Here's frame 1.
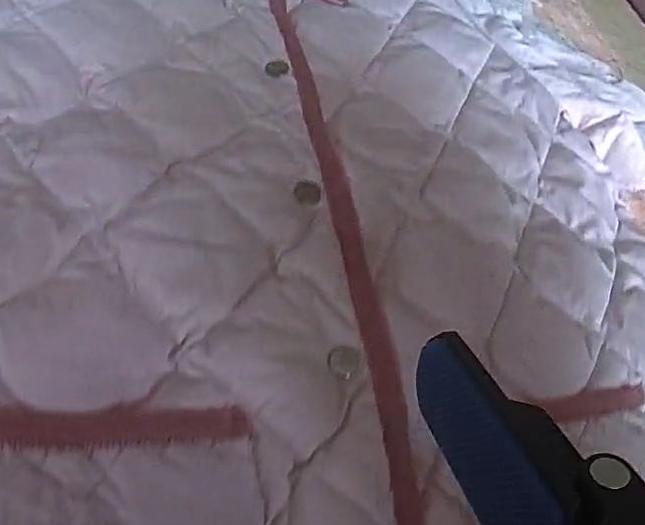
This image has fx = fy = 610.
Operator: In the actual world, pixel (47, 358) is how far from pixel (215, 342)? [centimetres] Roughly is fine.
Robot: Pixel (47, 358) and pixel (215, 342) sit about 7 cm from each other.
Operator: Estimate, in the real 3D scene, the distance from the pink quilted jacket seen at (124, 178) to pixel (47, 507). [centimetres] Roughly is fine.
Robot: Between the pink quilted jacket seen at (124, 178) and pixel (47, 507), the distance is 16 cm.
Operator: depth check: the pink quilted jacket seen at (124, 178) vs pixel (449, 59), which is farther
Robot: Comparing how far the pink quilted jacket seen at (124, 178) and pixel (449, 59) are from the camera, the farther is pixel (449, 59).
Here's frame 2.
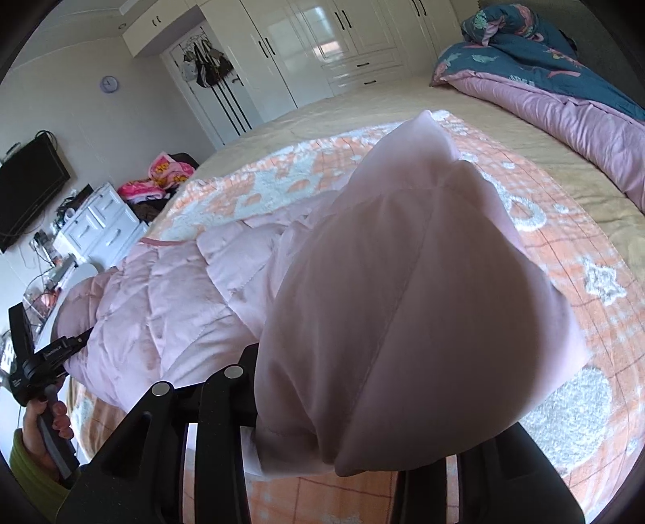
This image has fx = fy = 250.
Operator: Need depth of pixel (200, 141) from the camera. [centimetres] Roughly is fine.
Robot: The estimated depth of pixel (200, 141) from the camera is 276 cm.
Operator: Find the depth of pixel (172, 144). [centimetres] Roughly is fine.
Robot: Looking through the camera, pixel (172, 144) is about 224 cm away.
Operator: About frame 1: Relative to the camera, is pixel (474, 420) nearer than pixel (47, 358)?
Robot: Yes.
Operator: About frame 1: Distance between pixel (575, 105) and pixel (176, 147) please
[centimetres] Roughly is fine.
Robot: The distance from pixel (575, 105) to pixel (176, 147) is 33 cm.
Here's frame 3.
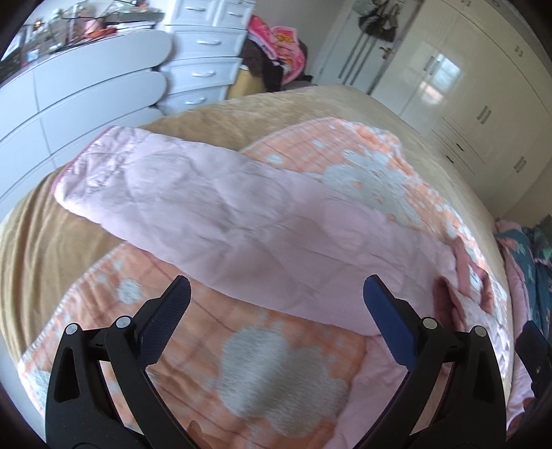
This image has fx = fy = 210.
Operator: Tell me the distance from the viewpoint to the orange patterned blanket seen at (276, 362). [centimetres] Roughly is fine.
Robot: The range from the camera to the orange patterned blanket seen at (276, 362) is 16 cm.
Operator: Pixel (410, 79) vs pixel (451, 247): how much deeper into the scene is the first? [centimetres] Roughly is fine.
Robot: How much farther pixel (410, 79) is than pixel (451, 247) from the camera: 123 cm.
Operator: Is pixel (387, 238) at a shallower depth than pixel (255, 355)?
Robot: No.
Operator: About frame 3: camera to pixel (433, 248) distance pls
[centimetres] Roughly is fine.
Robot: The depth at pixel (433, 248) is 31 cm.
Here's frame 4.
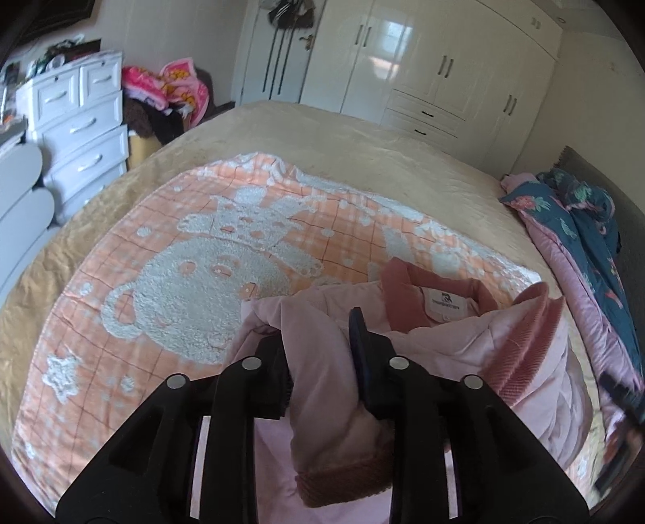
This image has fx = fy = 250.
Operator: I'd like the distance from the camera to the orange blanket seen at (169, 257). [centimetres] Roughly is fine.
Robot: The orange blanket seen at (169, 257) has a depth from the camera of 30 cm.
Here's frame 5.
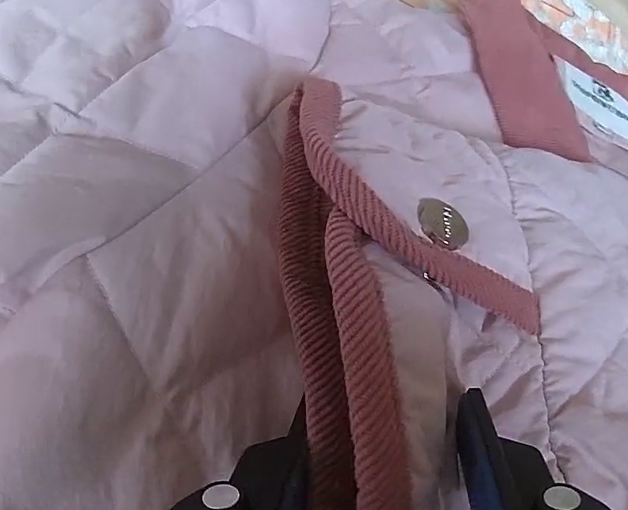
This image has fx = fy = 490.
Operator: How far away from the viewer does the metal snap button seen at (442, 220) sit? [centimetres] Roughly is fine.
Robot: The metal snap button seen at (442, 220) has a depth from the camera of 12 cm.
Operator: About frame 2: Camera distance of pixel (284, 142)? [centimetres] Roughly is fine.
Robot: The picture puts pixel (284, 142) at a depth of 85 cm.
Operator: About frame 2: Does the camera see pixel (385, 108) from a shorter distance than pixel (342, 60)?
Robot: Yes.
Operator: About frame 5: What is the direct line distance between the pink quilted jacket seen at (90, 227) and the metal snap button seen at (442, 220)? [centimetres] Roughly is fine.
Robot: The straight-line distance between the pink quilted jacket seen at (90, 227) and the metal snap button seen at (442, 220) is 9 cm.
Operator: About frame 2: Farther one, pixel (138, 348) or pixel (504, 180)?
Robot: Of pixel (138, 348) and pixel (504, 180), the one farther from the camera is pixel (504, 180).
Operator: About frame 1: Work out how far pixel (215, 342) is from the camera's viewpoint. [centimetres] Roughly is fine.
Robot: The distance between the lens and pixel (215, 342) is 26 cm.
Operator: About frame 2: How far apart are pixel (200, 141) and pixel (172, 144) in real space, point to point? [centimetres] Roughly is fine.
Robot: In the real scene, pixel (200, 141) and pixel (172, 144) are separated by 59 cm, point to point.
